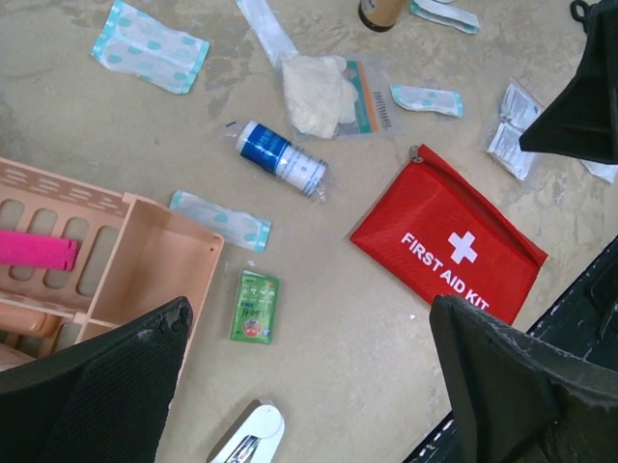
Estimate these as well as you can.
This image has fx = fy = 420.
How far is the green sachet at (255, 306) beyond the spot at (181, 357) as seen from the camera?
=> about 21.0 centimeters
What distance is the spot at (8, 224) from the camera at?
=> about 33.8 centimeters
Which one is less deep in the scene, the spot at (377, 30) or the spot at (354, 360)?
=> the spot at (354, 360)
